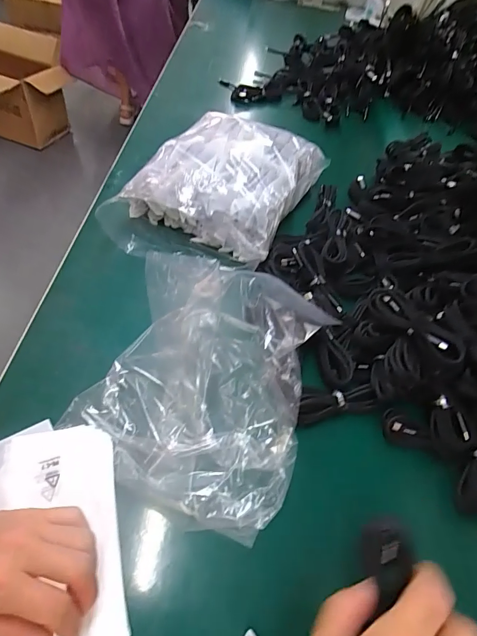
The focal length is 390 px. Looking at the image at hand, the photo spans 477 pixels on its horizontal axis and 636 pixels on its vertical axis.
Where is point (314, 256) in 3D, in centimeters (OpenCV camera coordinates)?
(9.5, -7.6, 49.5)

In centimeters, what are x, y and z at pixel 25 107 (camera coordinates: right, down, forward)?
(-80.2, -78.8, 150.9)

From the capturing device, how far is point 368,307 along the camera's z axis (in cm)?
45.6

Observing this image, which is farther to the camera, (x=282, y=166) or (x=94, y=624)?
(x=282, y=166)

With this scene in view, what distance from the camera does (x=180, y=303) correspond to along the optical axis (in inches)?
15.03

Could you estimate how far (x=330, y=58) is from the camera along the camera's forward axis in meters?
0.817

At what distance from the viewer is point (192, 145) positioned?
21.14 inches

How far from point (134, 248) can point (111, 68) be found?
1380mm

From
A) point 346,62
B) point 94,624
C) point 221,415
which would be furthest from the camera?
point 346,62

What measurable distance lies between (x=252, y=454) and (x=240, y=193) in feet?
1.014

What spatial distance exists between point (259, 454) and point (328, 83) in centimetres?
72.7

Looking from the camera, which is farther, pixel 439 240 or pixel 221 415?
pixel 439 240

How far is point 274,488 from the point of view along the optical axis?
33.9 cm

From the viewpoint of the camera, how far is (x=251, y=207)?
0.478m

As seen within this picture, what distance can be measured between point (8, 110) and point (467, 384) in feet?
5.939

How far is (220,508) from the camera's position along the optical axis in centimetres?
31.4

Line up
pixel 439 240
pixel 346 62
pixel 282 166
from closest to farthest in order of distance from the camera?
pixel 439 240 → pixel 282 166 → pixel 346 62

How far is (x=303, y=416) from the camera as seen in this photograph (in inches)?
15.26

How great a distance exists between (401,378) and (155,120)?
582mm

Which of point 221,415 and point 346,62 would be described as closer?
point 221,415

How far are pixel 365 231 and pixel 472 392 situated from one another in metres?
0.258

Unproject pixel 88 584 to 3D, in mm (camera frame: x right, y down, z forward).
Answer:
(-101, 179, 246)

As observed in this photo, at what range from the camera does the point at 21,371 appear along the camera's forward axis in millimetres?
388
